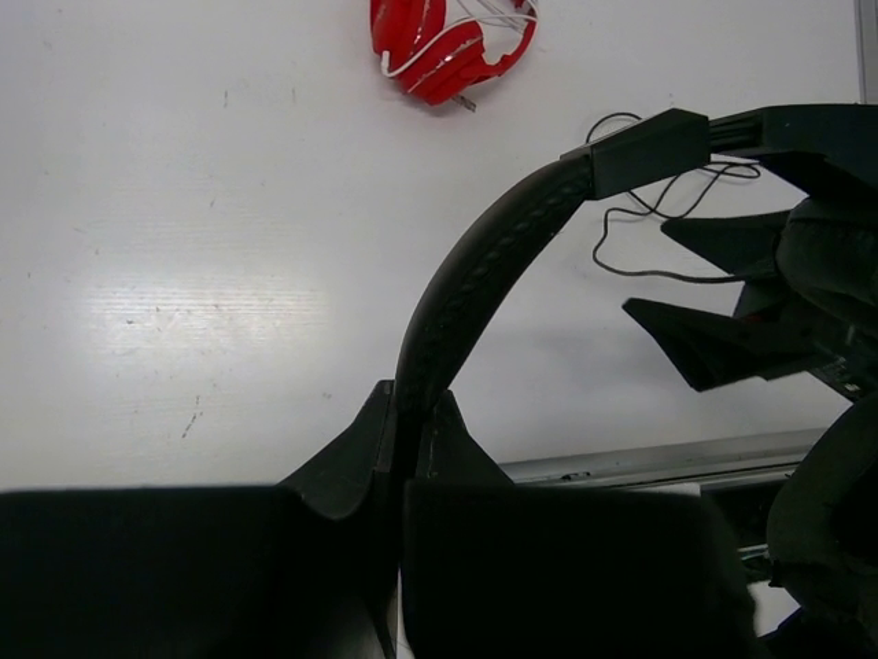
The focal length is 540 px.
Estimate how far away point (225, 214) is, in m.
0.51
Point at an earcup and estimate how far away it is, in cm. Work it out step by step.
Location: (436, 76)
Edge pixels: (418, 95), (482, 35)
Apparent size = sqrt((482 - 418)^2 + (95 - 35)^2) = 88 px
Actual size ≈ 8.0 cm
Depth = focal length * actual size / apparent size = 540 * 8.0 / 88 = 49.1 cm
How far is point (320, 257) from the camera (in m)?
0.53
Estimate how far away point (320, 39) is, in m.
0.54
